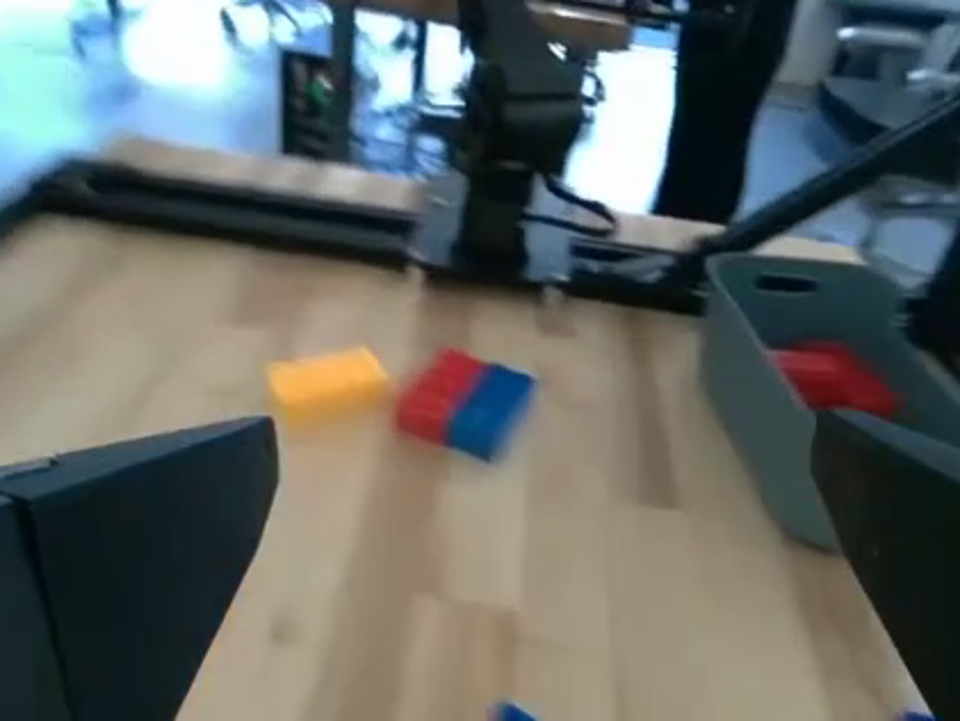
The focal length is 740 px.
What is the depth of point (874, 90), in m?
2.369
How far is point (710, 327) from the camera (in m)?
0.477
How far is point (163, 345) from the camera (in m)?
0.465
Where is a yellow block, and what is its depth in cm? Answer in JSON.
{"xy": [336, 382], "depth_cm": 42.8}
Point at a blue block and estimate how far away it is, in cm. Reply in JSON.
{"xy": [493, 409], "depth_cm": 42.6}
